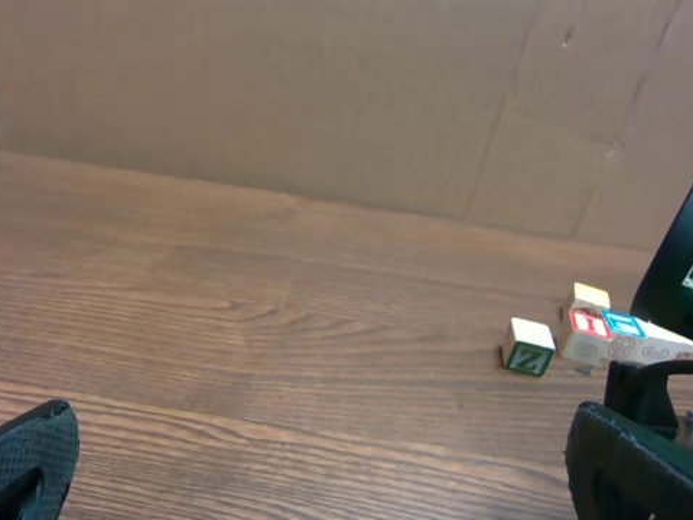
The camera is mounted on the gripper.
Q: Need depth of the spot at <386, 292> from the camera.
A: 45.3 cm
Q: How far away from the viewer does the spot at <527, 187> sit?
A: 60.6 cm
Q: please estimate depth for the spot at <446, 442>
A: 31.1 cm
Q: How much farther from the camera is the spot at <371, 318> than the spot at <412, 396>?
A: 7.1 cm
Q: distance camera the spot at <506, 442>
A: 31.9 cm
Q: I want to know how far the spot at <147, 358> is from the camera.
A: 32.4 cm
